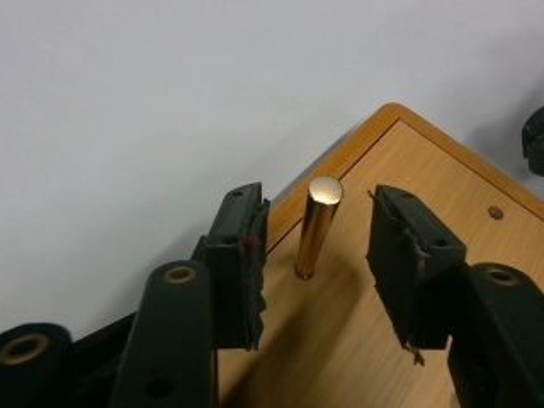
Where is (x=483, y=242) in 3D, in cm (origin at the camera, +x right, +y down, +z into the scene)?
(7.2, 1.3, 12.3)

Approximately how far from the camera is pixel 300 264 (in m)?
0.094

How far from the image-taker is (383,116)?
146 mm

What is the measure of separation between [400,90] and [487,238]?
94 millimetres

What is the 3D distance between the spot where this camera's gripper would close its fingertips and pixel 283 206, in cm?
1.3

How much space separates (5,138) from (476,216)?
178 millimetres

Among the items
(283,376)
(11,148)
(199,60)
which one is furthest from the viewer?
(199,60)

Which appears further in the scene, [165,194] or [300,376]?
[165,194]

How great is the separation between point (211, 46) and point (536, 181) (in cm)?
16.9

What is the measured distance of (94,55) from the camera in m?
0.171

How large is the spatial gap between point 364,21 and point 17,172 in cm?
19.1

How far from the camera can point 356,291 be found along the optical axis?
0.333 ft

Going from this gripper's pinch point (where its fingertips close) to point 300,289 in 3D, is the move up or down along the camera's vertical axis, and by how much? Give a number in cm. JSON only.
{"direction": "down", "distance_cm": 2.3}

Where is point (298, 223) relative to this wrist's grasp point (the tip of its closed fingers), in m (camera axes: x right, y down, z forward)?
(-0.005, 0.004, 0.006)

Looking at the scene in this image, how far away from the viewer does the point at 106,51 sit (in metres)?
0.173

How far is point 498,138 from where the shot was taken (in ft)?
0.587

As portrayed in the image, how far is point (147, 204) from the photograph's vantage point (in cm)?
13.7

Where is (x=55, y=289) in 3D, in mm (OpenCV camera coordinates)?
(-69, 27, 119)

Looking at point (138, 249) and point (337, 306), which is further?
point (138, 249)

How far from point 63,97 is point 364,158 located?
127 millimetres

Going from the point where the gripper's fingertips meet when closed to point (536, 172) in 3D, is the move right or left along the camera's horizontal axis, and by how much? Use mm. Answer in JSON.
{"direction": "right", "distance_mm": 93}

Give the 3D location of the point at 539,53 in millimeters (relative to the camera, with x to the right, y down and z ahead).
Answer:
(165, -93, 220)

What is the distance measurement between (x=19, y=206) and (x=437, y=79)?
0.660 ft

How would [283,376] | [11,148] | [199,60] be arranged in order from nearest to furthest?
[283,376] < [11,148] < [199,60]

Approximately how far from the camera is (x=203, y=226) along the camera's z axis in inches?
5.35

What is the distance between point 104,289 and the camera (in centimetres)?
12.1

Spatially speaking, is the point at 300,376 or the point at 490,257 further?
the point at 490,257
